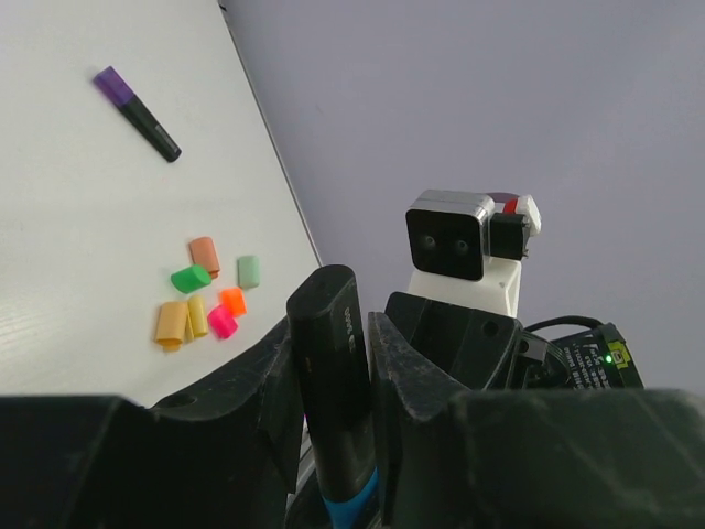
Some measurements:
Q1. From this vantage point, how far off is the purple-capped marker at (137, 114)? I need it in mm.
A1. ~438 mm

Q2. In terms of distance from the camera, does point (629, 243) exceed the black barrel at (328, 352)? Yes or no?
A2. yes

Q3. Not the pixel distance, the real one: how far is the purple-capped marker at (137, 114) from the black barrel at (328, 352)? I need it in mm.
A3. ~432 mm

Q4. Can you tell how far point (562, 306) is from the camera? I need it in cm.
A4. ~68.8 cm

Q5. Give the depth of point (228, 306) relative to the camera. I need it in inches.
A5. ~18.7 in

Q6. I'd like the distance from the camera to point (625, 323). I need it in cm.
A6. ~66.0 cm

